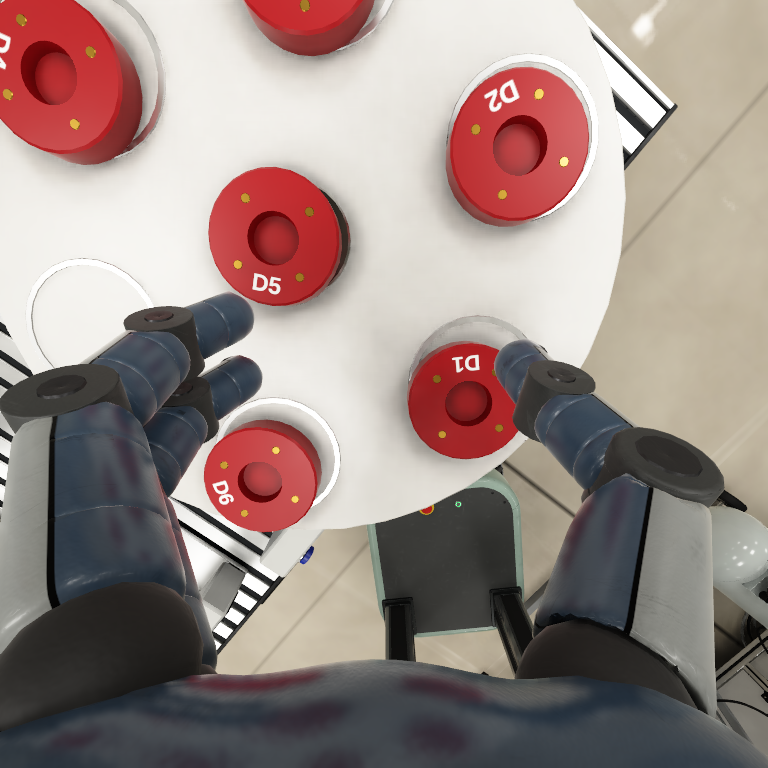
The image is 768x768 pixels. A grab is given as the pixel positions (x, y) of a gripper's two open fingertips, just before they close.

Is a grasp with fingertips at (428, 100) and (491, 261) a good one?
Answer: No

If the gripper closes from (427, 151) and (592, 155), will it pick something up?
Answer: Yes

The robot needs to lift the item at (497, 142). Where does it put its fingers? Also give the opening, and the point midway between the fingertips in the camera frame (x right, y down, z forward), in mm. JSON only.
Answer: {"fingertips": [[443, 91], [572, 221]], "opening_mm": 78, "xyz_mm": [54, -97, 158]}

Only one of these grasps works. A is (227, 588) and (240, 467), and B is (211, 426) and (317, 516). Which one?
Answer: B

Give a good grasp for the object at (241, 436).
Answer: [[202, 429], [330, 512]]

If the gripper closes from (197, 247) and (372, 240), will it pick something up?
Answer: Yes

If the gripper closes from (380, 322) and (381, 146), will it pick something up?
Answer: No

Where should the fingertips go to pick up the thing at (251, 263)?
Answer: [[244, 319], [327, 158]]

